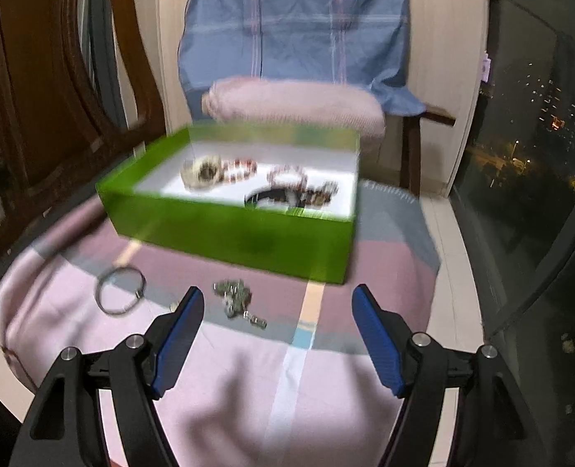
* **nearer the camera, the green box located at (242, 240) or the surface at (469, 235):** green box located at (242, 240)
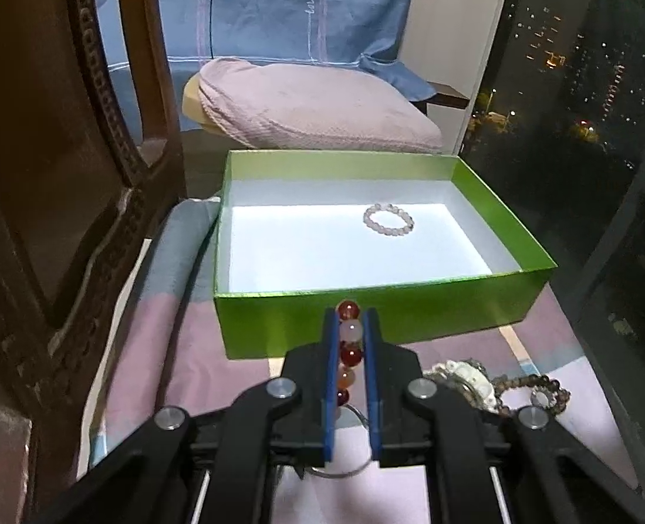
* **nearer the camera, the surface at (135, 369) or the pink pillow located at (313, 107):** surface at (135, 369)
